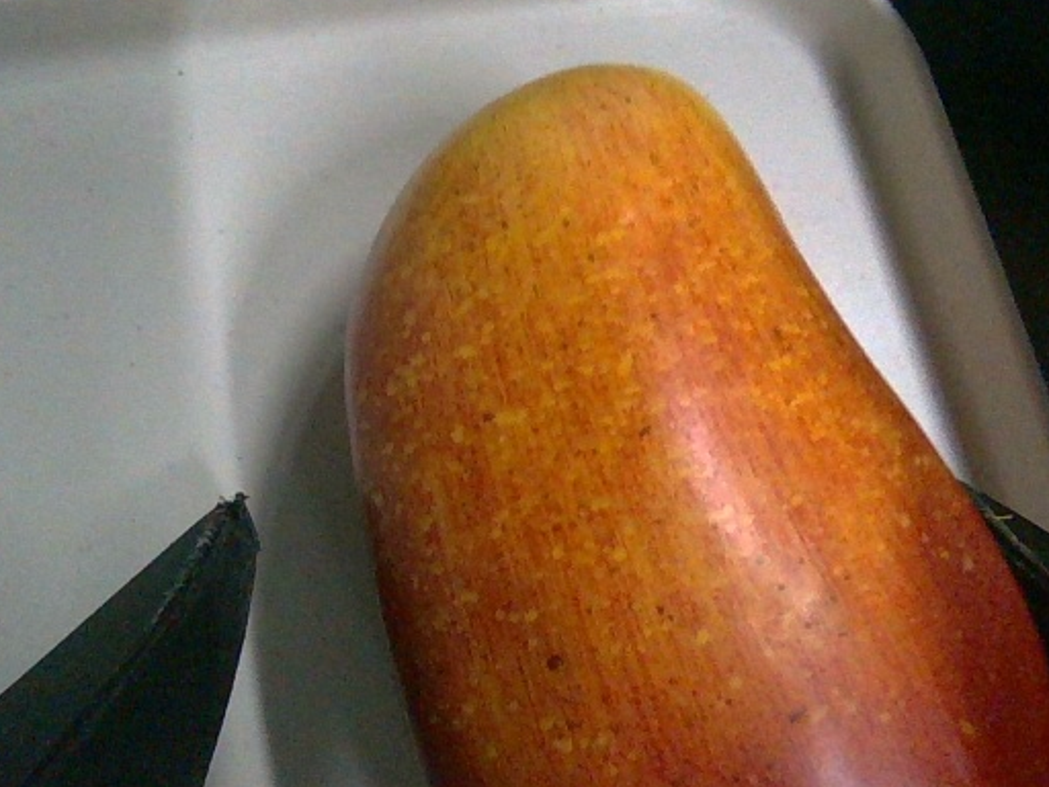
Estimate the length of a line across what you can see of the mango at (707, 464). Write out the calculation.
Real size ≈ 5.1 cm
Edge pixels: (367, 521), (919, 429)
Size in the image = √((919 − 367)² + (521 − 429)²) = 560 px
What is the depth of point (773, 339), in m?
0.07
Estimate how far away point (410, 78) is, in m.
0.13
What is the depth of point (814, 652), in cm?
6.0
